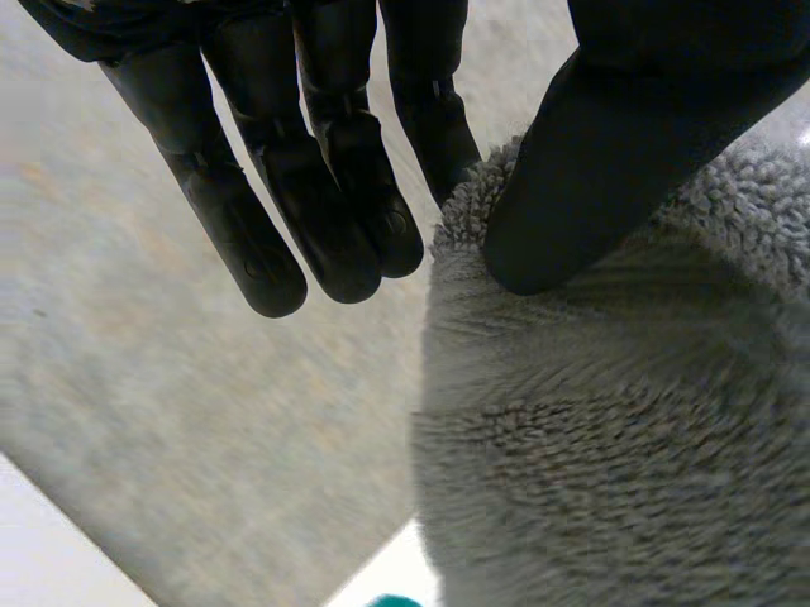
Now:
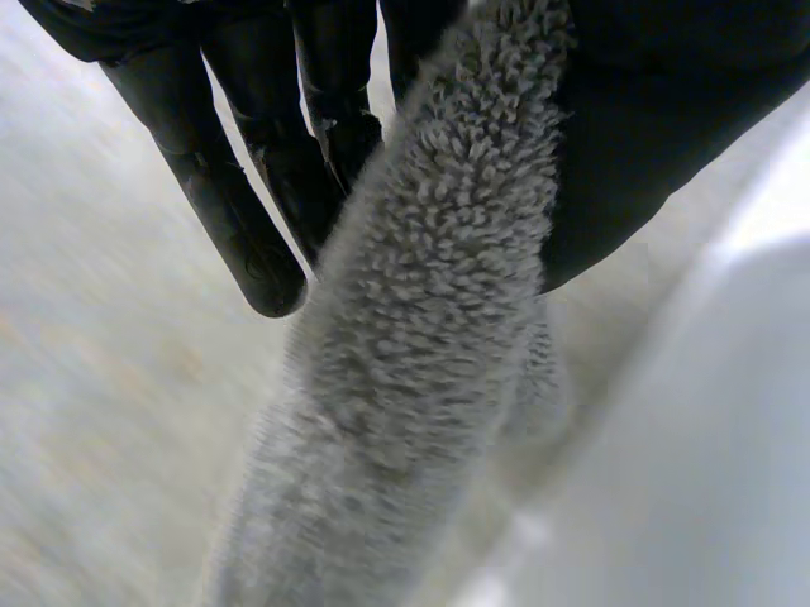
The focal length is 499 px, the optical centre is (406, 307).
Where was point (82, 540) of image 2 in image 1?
[115, 389]
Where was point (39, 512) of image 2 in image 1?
[78, 359]
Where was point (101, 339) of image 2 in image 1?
[141, 212]
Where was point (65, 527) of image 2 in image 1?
[100, 376]
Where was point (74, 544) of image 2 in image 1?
[107, 391]
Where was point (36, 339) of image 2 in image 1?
[79, 203]
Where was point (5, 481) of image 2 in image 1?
[48, 327]
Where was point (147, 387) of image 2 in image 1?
[180, 263]
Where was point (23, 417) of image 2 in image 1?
[65, 274]
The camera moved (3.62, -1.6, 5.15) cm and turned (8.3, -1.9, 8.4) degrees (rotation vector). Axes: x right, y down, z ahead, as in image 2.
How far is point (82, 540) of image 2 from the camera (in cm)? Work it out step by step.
Match in image 1: (115, 389)
Lens distortion: small
Corrected for the turn = (115, 389) rotated by (-8.3, 1.9, -8.4) degrees = (146, 505)
Shift in x = 146 - 82 = 64 px
Pixels from centre = 146 - 406 = -260 px
Depth = (focal length * move right - pixels from centre * move ahead) / shift = (499 * 3.62 - (-260) * 5.15) / 64 = (1806.38 - (-1339)) / 64 = 3145.38 / 64 = 49.1 cm
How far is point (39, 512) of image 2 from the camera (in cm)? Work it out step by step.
Match in image 1: (78, 359)
Lens distortion: small
Corrected for the turn = (78, 359) rotated by (-8.3, 1.9, -8.4) degrees = (107, 479)
Shift in x = 107 - 39 = 68 px
Pixels from centre = 107 - 406 = -299 px
Depth = (focal length * move right - pixels from centre * move ahead) / shift = (499 * 3.62 - (-299) * 5.15) / 68 = (1806.38 - (-1539.85)) / 68 = 3346.23 / 68 = 49.2 cm
